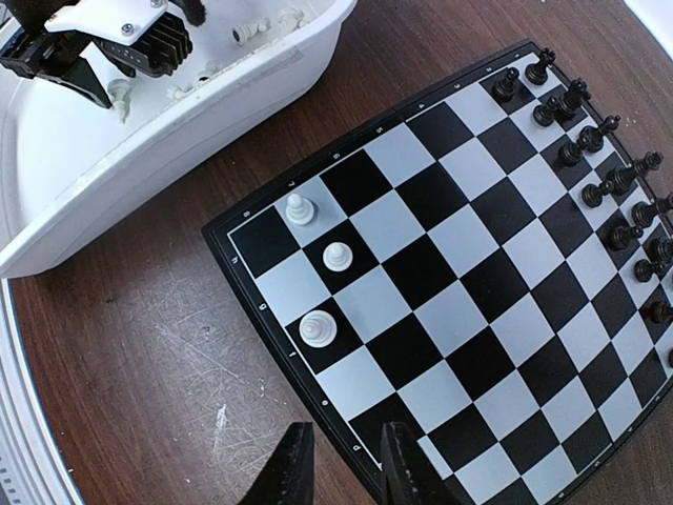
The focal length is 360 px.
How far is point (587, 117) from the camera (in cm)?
20.4
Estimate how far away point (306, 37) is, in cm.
15.2
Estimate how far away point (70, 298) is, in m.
0.22
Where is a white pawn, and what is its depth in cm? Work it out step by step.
Location: (317, 325)
Endpoints: (300, 329), (337, 329)
Size in the image = 337 - 300 = 37 px
True size ≈ 1.9 cm
Distance from the camera = focal length · true size / size in the image = 360 · 1.9 / 37 = 18.5 cm
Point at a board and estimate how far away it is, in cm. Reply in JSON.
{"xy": [498, 334], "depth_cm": 18.4}
